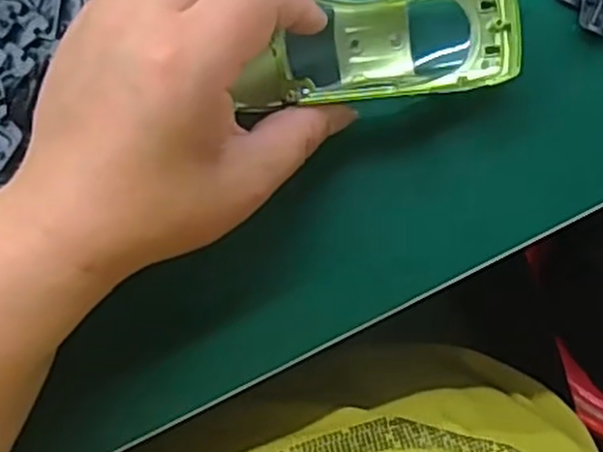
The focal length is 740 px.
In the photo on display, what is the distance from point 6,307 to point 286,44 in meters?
0.148

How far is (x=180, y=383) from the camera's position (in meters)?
0.323

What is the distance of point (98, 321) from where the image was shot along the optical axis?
0.319 m

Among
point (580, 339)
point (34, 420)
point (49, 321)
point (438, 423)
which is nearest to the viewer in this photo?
point (49, 321)

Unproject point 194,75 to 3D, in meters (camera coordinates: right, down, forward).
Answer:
(-0.034, -0.049, 0.244)

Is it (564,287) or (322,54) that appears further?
(564,287)

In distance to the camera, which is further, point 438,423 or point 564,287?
point 564,287

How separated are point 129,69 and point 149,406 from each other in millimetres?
147

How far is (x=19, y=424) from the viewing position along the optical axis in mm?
300

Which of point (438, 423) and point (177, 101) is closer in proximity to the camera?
point (177, 101)

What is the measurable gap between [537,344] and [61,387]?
0.405 m

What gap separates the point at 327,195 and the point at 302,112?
4.9 cm

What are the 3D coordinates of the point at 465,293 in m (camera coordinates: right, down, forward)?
(0.137, 0.056, 0.611)

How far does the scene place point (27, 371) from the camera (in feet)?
0.927

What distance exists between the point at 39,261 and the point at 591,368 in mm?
465

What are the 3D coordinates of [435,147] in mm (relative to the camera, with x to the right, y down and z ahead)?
(60, -35, 324)

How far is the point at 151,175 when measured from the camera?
9.92 inches

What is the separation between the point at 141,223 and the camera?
0.855 feet

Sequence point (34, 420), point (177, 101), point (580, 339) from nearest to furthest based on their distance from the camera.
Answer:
point (177, 101)
point (34, 420)
point (580, 339)

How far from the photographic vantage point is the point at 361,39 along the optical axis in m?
0.319

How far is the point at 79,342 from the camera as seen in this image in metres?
0.316

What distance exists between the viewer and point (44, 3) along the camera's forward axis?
31.5 centimetres

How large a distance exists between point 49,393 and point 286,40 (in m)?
0.172
